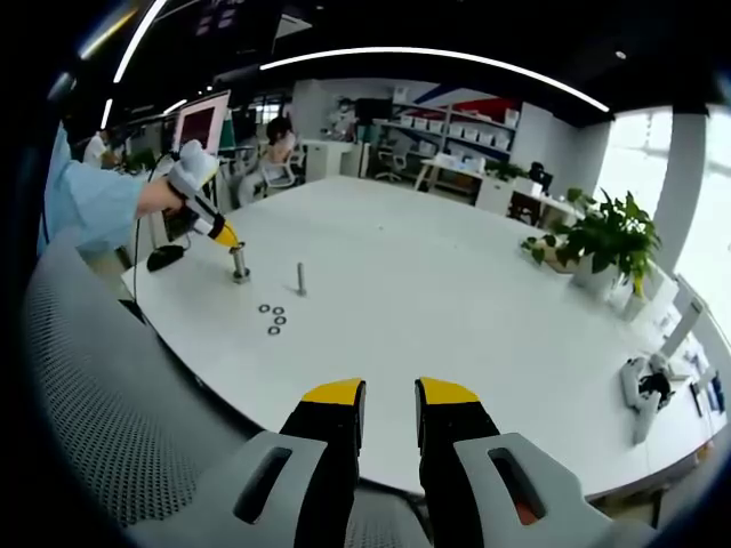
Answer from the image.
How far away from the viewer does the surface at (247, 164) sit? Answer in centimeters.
209.0 cm
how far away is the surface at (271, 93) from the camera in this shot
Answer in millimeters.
4538 mm
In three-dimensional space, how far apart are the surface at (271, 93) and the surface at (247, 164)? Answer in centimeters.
461.6 cm
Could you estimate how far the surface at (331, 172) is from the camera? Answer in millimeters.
3637 mm
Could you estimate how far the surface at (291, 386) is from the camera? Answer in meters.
0.258 m
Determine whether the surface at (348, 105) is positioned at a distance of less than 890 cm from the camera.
Yes
